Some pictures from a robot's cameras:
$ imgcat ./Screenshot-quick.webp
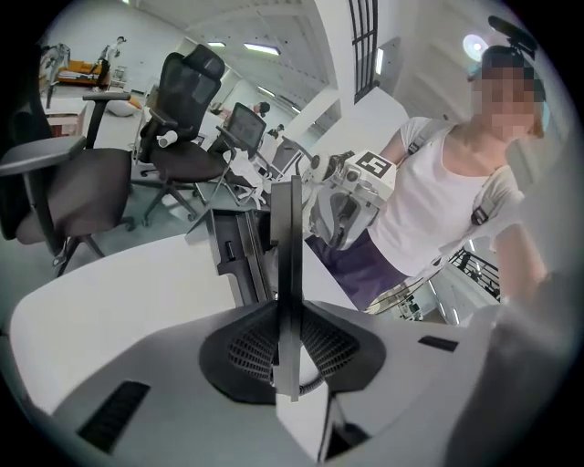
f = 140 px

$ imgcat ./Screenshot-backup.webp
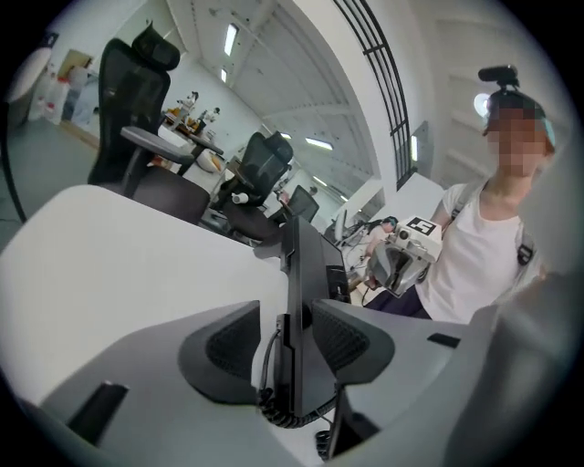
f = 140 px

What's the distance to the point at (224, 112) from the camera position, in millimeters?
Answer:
Roughly 3553 mm
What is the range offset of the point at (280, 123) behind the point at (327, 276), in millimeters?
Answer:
Roughly 4038 mm
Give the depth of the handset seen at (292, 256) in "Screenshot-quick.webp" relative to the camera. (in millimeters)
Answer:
Roughly 103 mm
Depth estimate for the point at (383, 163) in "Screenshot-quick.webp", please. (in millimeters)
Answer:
Roughly 197 mm
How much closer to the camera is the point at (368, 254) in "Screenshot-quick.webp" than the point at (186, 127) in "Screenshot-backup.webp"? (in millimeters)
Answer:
2638 mm
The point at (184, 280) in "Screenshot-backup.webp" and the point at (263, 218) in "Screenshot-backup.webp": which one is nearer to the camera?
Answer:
The point at (184, 280) in "Screenshot-backup.webp"
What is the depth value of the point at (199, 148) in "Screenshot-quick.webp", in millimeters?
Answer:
Roughly 910 mm
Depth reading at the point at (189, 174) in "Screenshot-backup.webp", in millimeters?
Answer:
Roughly 2195 mm
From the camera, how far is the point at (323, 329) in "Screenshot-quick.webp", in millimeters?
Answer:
Roughly 80 mm
